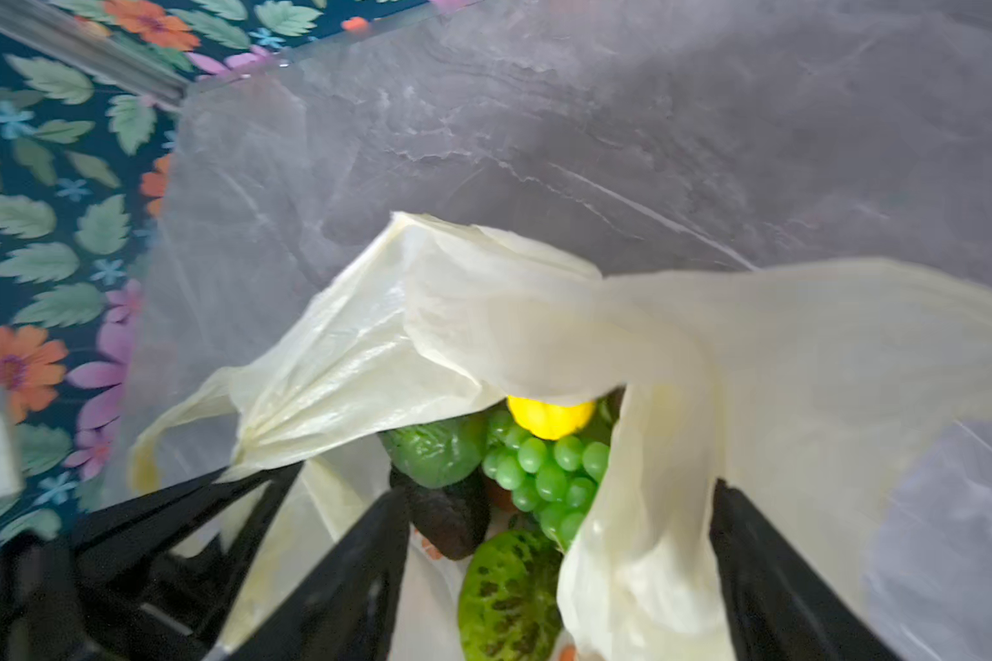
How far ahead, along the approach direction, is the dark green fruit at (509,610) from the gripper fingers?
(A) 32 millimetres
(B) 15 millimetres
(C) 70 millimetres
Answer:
C
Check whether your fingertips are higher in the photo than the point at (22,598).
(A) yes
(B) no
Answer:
A
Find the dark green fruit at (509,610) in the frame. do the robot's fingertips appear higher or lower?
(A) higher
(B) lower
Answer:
A
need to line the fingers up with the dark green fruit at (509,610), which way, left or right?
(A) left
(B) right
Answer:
A
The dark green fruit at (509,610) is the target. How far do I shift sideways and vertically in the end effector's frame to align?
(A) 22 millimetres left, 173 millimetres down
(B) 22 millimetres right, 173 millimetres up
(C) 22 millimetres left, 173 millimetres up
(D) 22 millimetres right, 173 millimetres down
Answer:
A
